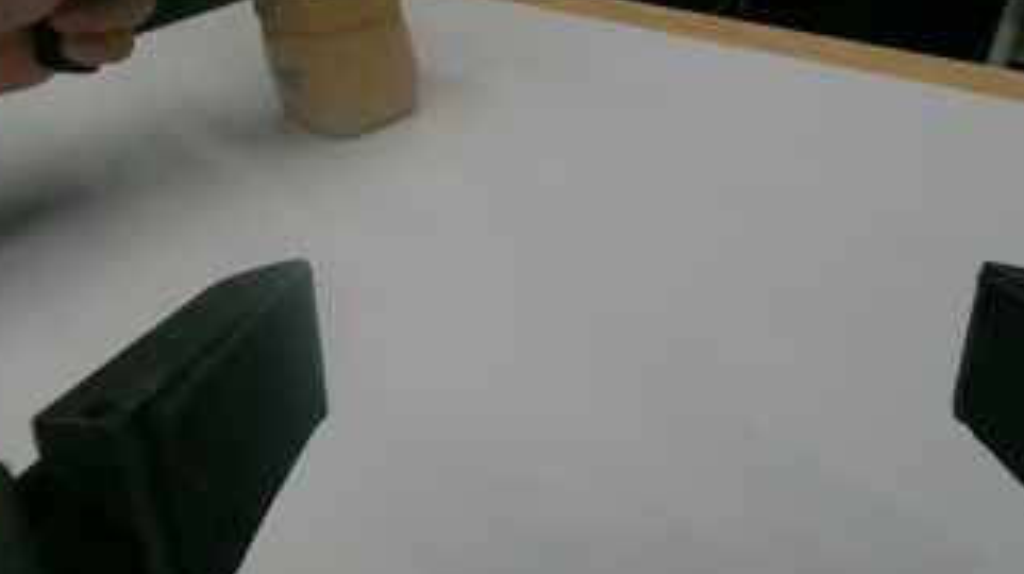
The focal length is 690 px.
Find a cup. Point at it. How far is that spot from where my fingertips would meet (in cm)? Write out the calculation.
Where the fingertips would meet: at (630, 314), depth ≈ 11.2 cm
Cup: at (339, 55), depth ≈ 33.9 cm
Ahead = object depth − fingertip depth = 33.9 − 11.2 = 22.7 cm
Right of the fingertips ≈ -12.4 cm
Down from the fingertips ≈ -11.0 cm
Total distance = √(ahead² + right² + down²) = √(22.7² + (-12.4)² + (-11.0)²) = 28.1 cm
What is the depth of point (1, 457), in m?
0.208
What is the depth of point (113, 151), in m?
0.367
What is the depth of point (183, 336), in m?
0.070
